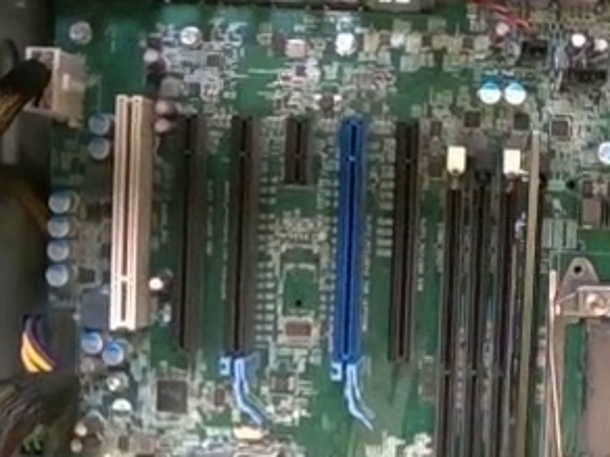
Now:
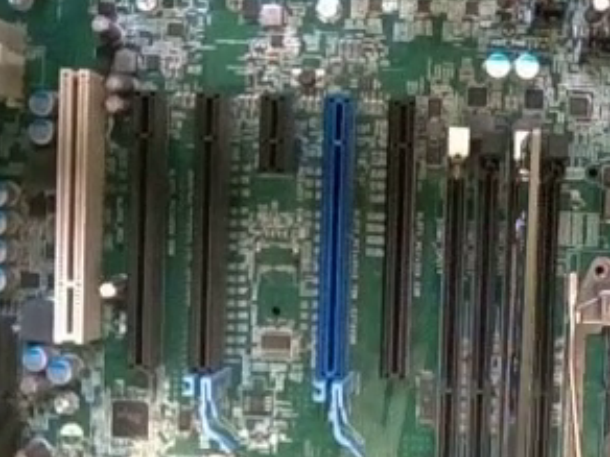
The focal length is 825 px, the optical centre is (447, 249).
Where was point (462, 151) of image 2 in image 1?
[459, 166]
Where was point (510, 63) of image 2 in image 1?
[501, 91]
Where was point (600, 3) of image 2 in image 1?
[578, 40]
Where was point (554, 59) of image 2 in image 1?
[539, 87]
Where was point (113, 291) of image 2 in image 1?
[160, 285]
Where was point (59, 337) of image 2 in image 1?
[114, 324]
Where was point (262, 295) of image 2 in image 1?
[286, 289]
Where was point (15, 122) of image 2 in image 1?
[75, 139]
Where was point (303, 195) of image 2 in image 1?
[323, 203]
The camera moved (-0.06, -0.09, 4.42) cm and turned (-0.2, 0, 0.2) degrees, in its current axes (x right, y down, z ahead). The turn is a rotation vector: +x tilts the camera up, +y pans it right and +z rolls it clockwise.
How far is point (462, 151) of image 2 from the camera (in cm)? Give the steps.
In image 1: (459, 166)
Lens distortion: small
Corrected for the turn = (459, 166) rotated by (0.2, 0, -0.2) degrees = (459, 163)
Shift in y = 163 − 151 = 12 px
Pixels from centre = 163 − 249 = -86 px
Depth = (focal length × move down − pixels from centre × move ahead) ÷ shift = (825 × (-0.09) − (-86) × 4.42) ÷ 12 = (-74.25 − (-380.12)) ÷ 12 = 305.87 ÷ 12 = 25.5 cm
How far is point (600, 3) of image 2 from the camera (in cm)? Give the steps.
In image 1: (578, 40)
Lens distortion: small
Corrected for the turn = (578, 40) rotated by (0.2, 0, -0.2) degrees = (577, 36)
Shift in y = 36 − 3 = 33 px
Pixels from centre = 36 − 249 = -213 px
Depth = (focal length × move down − pixels from centre × move ahead) ÷ shift = (825 × (-0.09) − (-213) × 4.42) ÷ 33 = (-74.25 − (-941.46)) ÷ 33 = 867.21 ÷ 33 = 26.3 cm
